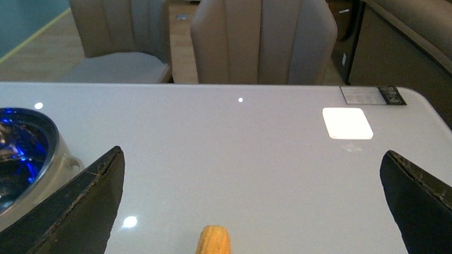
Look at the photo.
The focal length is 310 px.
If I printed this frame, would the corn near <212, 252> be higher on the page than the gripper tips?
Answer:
No
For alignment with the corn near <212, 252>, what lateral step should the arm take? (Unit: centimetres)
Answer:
Left by 2.5 cm
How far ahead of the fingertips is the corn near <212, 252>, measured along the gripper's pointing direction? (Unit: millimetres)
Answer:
149 mm
